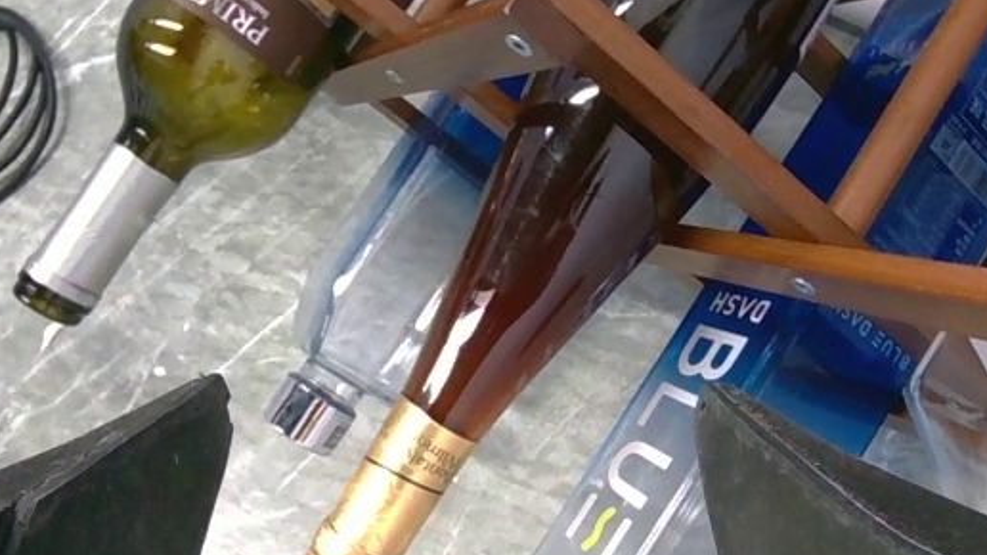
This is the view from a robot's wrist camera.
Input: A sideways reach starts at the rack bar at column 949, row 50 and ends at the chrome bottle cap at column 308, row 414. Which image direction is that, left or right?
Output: Left.
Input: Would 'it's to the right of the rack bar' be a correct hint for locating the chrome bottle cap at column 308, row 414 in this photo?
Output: No.
